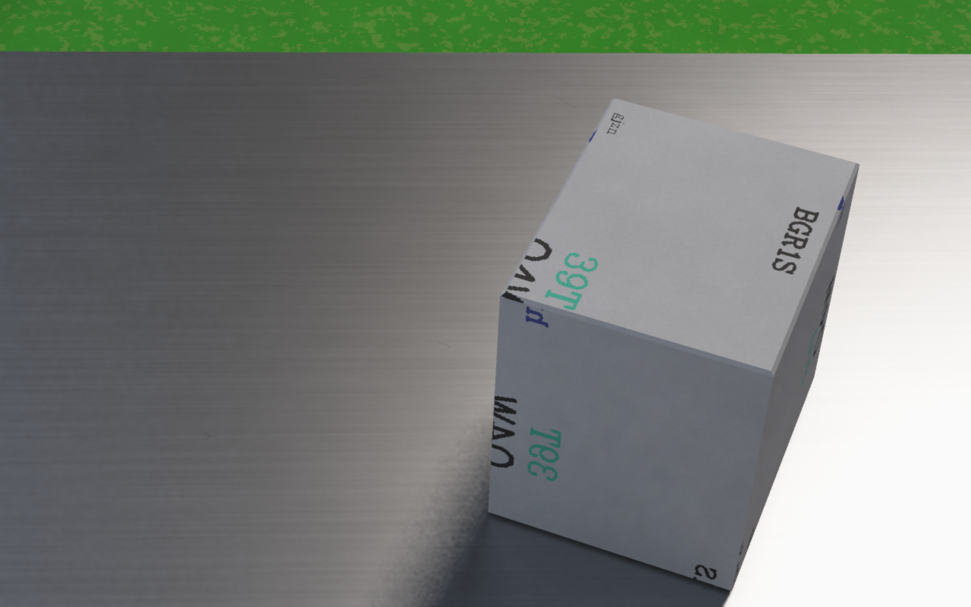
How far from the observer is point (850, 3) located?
7.041 feet

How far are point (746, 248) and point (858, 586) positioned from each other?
8.5 centimetres

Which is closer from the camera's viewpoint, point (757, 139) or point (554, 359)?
point (554, 359)

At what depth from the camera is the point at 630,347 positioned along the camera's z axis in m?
0.41

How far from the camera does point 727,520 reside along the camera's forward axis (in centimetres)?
43.9

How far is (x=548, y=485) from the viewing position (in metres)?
0.45

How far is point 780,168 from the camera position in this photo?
17.78 inches

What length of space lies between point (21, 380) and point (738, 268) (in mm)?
182

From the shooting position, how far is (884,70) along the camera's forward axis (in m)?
0.60

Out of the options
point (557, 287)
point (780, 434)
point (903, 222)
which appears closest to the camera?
point (557, 287)

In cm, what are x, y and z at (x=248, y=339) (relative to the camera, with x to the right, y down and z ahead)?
(-6.0, 0.9, 50.7)

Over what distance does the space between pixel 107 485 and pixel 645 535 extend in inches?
4.97

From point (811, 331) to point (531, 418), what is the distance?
0.227 ft

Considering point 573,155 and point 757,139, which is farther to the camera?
point 573,155

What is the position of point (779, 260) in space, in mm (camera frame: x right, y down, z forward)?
(63, -9, 430)

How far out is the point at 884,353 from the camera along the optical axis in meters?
0.51

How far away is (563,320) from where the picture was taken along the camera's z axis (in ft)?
1.37
